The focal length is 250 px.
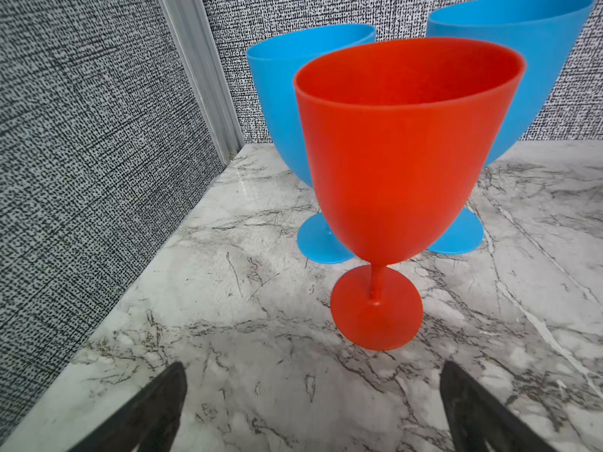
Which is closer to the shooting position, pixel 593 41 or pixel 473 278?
pixel 473 278

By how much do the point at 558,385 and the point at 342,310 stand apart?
0.143 meters

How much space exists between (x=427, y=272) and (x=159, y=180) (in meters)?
0.356

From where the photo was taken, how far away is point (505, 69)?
9.0 centimetres

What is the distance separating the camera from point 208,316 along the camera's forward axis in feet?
0.746

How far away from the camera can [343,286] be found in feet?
0.741

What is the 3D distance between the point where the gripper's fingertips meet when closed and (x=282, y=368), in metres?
0.105

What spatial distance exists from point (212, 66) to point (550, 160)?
1.569 ft

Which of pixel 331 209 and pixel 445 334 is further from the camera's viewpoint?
pixel 445 334

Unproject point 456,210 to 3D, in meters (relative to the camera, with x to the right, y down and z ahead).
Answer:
(0.067, -0.006, 0.109)

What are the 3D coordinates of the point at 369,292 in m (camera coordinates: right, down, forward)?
(0.059, 0.053, 0.215)

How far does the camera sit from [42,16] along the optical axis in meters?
0.234

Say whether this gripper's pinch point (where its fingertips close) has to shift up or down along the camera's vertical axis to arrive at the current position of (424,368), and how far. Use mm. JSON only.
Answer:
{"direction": "down", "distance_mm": 41}

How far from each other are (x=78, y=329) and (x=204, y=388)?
0.196m

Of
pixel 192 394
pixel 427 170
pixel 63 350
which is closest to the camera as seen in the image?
pixel 427 170

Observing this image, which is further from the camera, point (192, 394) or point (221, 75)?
point (221, 75)

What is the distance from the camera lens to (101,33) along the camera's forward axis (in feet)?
0.921

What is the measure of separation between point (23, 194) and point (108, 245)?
89mm

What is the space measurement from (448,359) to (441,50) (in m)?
0.178

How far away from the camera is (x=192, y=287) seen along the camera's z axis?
0.253 m

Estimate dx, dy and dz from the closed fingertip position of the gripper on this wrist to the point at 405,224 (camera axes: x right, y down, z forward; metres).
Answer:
(0.041, -0.053, 0.010)

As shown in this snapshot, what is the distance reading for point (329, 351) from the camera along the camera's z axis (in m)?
0.190

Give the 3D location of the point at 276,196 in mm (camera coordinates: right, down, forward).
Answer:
(-32, -36, 337)

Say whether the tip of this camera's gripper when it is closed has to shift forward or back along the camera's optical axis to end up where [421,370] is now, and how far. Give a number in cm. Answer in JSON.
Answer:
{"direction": "forward", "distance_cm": 7.7}

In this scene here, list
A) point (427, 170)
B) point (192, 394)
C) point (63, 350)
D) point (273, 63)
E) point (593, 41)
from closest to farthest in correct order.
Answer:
point (427, 170) < point (273, 63) < point (192, 394) < point (63, 350) < point (593, 41)

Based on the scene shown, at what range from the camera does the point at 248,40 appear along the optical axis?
39.0cm

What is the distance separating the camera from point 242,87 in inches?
16.86
